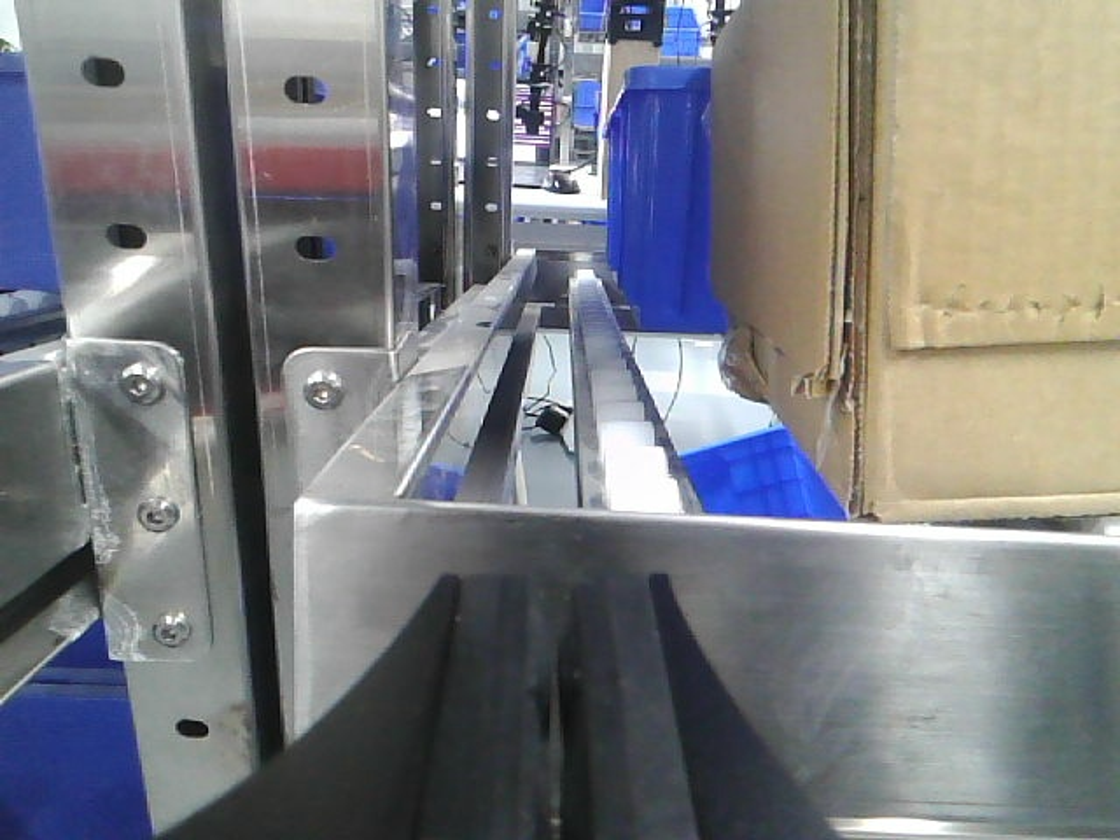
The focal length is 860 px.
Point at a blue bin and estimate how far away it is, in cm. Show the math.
Pixel: (658, 139)
Opposite edges: (652, 68), (670, 329)
Apparent size = √((670 - 652)² + (329 - 68)²) = 262 px
Physical size ≈ 19.0 cm
Depth = focal length × physical size / apparent size = 860 × 19.0 / 262 = 62.4 cm
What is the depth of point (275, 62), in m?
0.251
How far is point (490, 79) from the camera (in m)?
0.854
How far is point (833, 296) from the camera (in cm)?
24.0
